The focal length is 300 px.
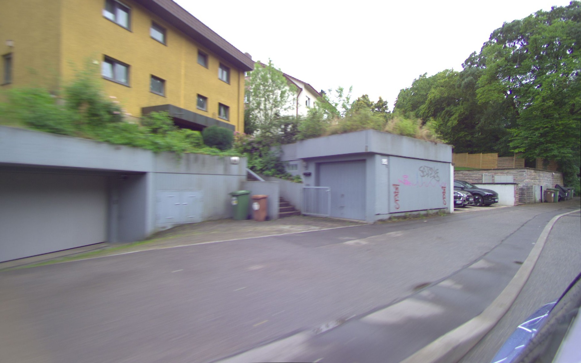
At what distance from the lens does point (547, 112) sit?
85.2ft

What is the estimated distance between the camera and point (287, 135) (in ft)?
45.5

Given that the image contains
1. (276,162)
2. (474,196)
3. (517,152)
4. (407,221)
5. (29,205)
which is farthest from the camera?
(517,152)

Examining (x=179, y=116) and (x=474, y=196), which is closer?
(x=179, y=116)

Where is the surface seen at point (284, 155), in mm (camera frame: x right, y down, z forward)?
(-78, -1023, 13946)

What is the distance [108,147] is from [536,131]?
31552 mm

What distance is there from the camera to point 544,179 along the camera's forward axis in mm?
22221

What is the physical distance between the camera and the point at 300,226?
9014 mm

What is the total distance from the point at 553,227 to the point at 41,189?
50.2 ft

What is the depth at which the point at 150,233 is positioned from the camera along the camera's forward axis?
32.7 feet

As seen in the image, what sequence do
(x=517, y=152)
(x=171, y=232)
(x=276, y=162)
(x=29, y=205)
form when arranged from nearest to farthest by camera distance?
1. (x=29, y=205)
2. (x=171, y=232)
3. (x=276, y=162)
4. (x=517, y=152)

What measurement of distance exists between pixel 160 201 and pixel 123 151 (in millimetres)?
2097

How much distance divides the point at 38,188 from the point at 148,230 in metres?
3.11

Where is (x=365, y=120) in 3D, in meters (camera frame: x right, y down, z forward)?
(2.77, -1.94, 10.60)

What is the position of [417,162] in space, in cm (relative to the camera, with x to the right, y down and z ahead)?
(513, -59, 1177)

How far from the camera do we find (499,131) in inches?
1390

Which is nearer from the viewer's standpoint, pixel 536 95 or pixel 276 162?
pixel 276 162

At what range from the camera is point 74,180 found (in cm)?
904

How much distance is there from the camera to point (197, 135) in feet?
39.8

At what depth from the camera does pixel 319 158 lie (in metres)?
12.2

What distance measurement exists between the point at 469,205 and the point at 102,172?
1852 cm

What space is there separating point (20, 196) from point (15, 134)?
7.25ft
